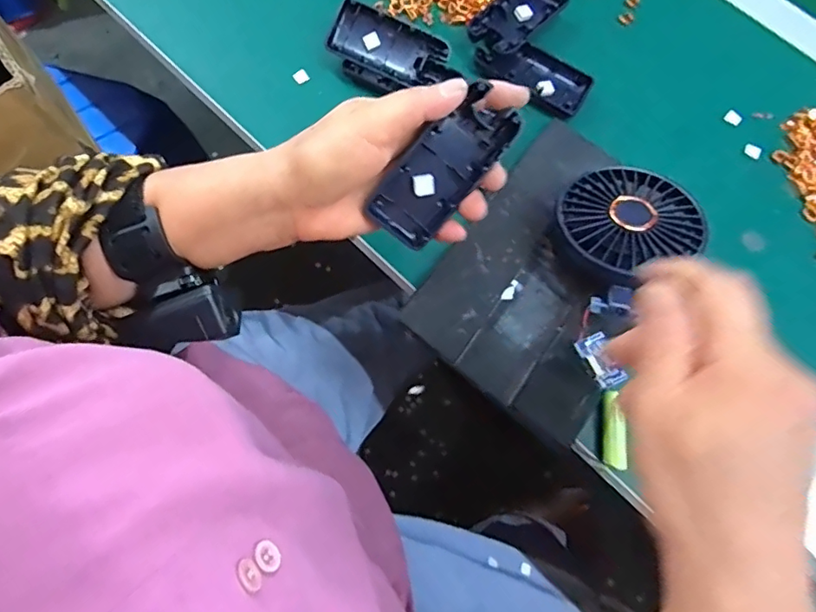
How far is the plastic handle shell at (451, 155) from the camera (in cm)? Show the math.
Opposite edges: (493, 86), (376, 227)
Real size: about 10.3 cm
Size in pixels = sqrt((493 - 376)^2 + (227 - 86)^2) = 183 px
Focal length: about 530 px
Depth = focal length * real size / size in pixels = 530 * 10.3 / 183 = 29.8 cm
